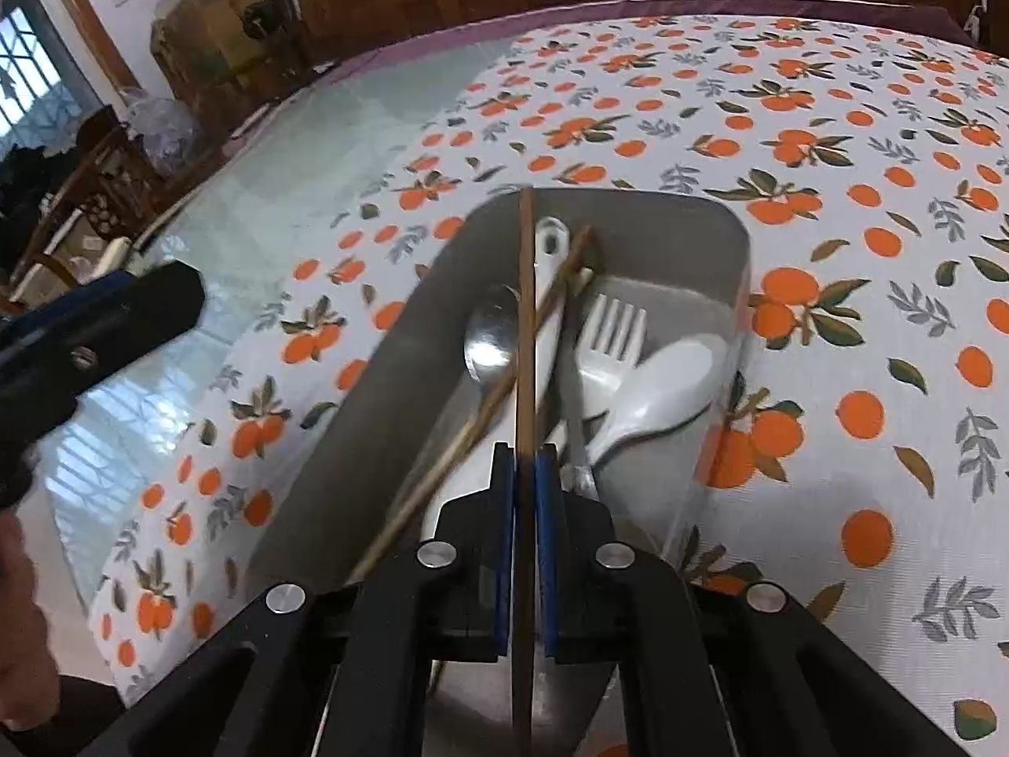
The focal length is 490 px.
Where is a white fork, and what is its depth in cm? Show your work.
Location: (612, 341)
Endpoints: (584, 416), (625, 304)
Apparent size = √((625 − 584)² + (416 − 304)²) = 119 px
Physical size ≈ 4.8 cm
Depth = focal length × physical size / apparent size = 490 × 4.8 / 119 = 19.8 cm
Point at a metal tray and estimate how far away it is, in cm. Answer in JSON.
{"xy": [673, 256], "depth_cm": 20.0}
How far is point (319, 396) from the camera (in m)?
0.252
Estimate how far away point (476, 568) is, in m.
0.080
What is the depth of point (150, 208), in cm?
107.5
